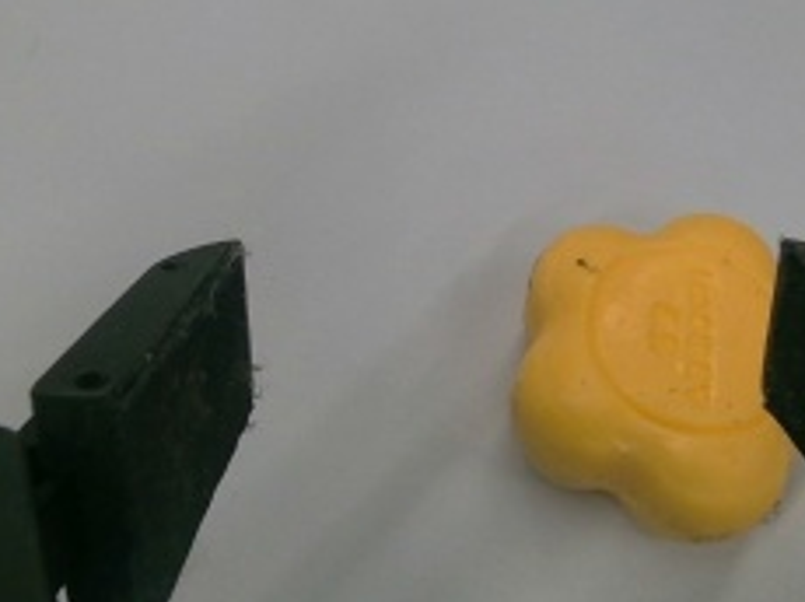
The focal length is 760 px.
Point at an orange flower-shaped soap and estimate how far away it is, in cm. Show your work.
Pixel: (656, 372)
Edge pixels: (634, 231), (662, 534)
Apparent size = √((662 - 634)² + (534 - 231)²) = 304 px
Actual size ≈ 5.9 cm
Depth = focal length · actual size / apparent size = 760 · 5.9 / 304 = 14.8 cm
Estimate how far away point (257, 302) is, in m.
0.186
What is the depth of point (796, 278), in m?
0.092
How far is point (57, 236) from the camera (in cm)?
19.6
